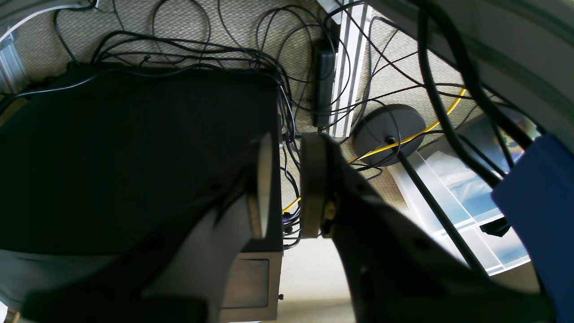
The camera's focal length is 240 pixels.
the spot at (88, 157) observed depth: 347 mm
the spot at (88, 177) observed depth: 321 mm
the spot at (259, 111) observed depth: 468 mm
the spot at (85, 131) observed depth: 385 mm
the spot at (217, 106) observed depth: 467 mm
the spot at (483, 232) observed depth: 710 mm
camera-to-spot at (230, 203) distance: 81 mm
